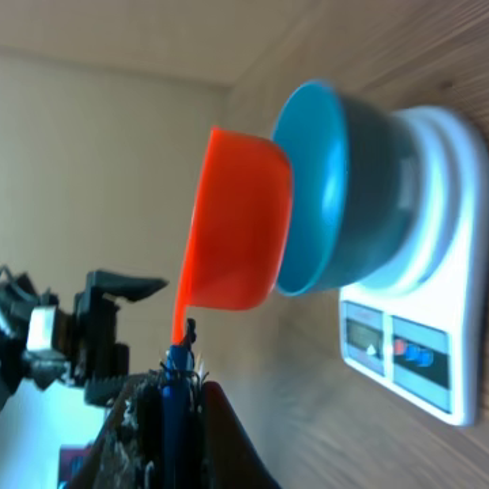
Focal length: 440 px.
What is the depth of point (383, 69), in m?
0.430
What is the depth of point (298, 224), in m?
0.424
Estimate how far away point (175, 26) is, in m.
0.759
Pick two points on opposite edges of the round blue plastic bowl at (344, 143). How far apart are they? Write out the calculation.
True size ~ 13.1 cm
Edge pixels: (340, 96), (347, 284)
Size in the image = sqrt((347 - 340)**2 + (284 - 96)**2) = 188 px
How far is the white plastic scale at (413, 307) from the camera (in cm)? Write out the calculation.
True size ~ 21.7 cm
Edge pixels: (404, 397), (429, 106)
Size in the image = sqrt((429 - 404)**2 + (397 - 106)**2) = 292 px
Depth = focal length * true size / size in the image = 440 * 21.7 / 292 = 32.7 cm
